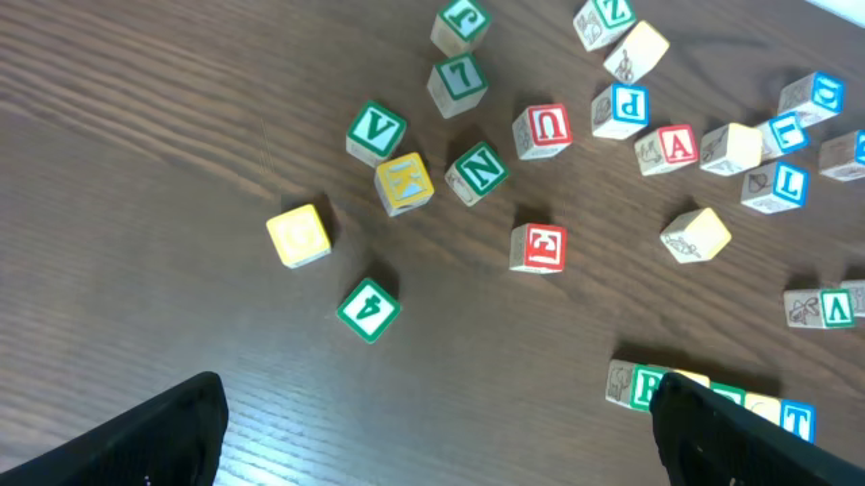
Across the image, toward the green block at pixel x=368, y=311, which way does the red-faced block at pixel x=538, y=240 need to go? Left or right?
left

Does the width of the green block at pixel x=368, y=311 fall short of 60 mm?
Yes.

